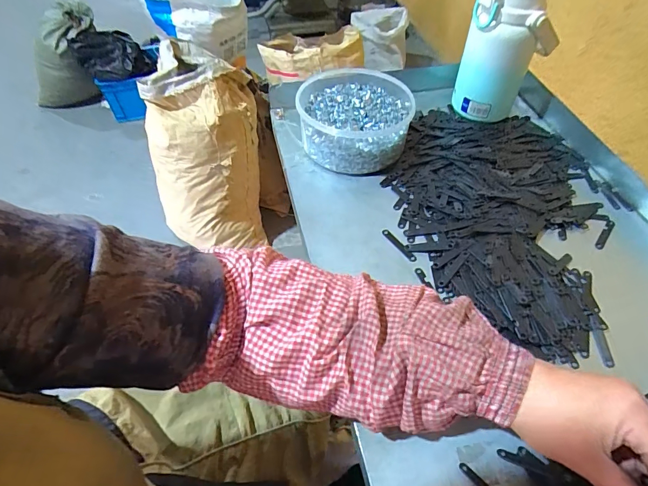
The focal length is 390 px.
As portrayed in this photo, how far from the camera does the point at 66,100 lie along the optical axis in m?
1.96

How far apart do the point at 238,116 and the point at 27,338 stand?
3.469 ft

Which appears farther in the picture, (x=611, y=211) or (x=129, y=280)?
(x=611, y=211)

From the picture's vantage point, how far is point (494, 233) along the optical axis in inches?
16.58

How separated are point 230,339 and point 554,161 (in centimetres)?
47.3

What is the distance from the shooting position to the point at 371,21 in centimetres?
217.9

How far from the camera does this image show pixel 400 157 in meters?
0.52

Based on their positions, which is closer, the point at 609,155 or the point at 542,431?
the point at 542,431

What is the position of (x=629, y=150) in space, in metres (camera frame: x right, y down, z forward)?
(1.014, -0.305, 1.239)

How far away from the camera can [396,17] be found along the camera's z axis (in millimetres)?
2112

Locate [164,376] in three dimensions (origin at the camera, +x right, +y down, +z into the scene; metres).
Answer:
(-0.109, 0.092, 0.280)

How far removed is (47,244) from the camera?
0.22 m

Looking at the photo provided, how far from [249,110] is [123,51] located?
0.93 meters

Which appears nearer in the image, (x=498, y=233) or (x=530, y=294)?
(x=530, y=294)

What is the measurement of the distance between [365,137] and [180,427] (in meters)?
0.40

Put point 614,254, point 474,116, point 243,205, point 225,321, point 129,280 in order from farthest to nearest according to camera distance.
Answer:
point 243,205, point 474,116, point 614,254, point 225,321, point 129,280

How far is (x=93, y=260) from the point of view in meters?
0.23

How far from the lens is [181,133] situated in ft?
3.63

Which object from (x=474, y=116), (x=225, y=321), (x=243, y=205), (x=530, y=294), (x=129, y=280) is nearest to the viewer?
(x=129, y=280)

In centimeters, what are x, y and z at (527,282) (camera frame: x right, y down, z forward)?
(20.1, 3.9, 37.6)

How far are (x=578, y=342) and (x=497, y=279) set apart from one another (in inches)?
3.54

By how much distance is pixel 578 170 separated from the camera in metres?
0.50

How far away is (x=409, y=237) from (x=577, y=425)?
0.788ft
